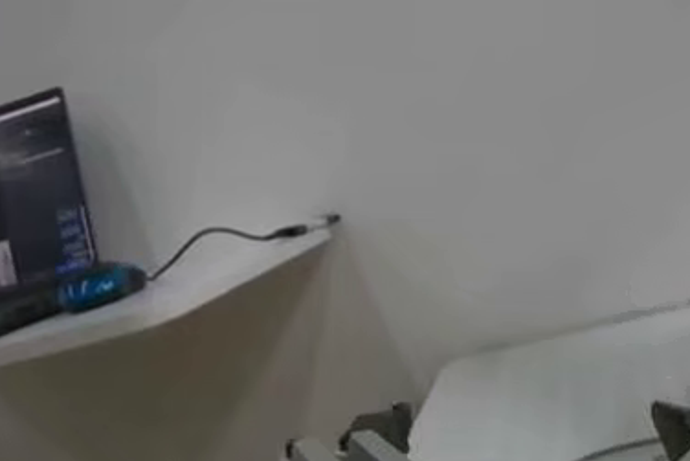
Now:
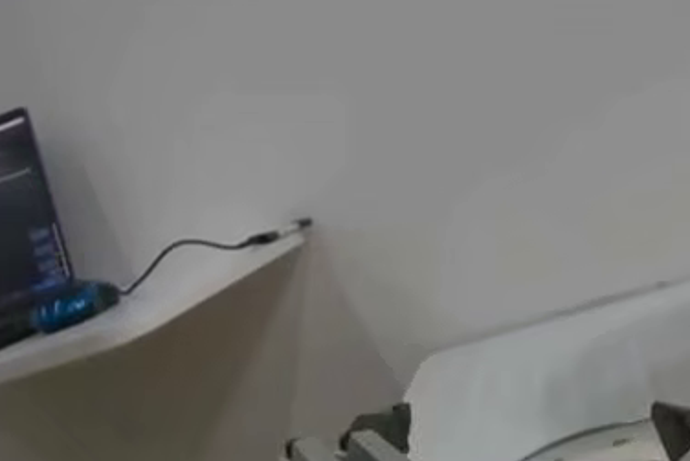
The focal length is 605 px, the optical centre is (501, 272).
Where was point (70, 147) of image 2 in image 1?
[103, 130]
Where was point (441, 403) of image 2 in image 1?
[465, 408]
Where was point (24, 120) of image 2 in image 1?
[60, 100]
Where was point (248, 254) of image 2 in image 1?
[276, 246]
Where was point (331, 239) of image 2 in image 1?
[358, 236]
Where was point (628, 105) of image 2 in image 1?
[670, 115]
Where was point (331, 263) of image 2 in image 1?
[357, 261]
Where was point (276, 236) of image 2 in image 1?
[304, 229]
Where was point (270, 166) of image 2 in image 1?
[302, 159]
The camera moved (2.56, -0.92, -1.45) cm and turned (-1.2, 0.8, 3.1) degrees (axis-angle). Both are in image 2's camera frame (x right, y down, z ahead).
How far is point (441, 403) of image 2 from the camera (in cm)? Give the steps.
In image 1: (465, 408)
Lens distortion: small
Without the rotation = (465, 408) rotated by (1.2, -0.8, -3.1) degrees = (464, 397)
Disparity in x = 464 - 441 = 23 px
Pixels from centre = 464 - 501 = -37 px
Depth = (focal length * move right - pixels from centre * move ahead) / disparity = (605 * 2.56 - (-37) * (-1.45)) / 23 = (1548.8 - 53.65) / 23 = 1495.15 / 23 = 65.0 cm
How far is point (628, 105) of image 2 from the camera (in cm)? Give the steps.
In image 1: (670, 115)
Lens distortion: small
Without the rotation = (670, 115) rotated by (1.2, -0.8, -3.1) degrees = (653, 93)
Disparity in x = 653 - 628 = 25 px
Pixels from centre = 653 - 501 = 152 px
Depth = (focal length * move right - pixels from centre * move ahead) / disparity = (605 * 2.56 - 152 * (-1.45)) / 25 = (1548.8 - (-220.4)) / 25 = 1769.2 / 25 = 70.8 cm
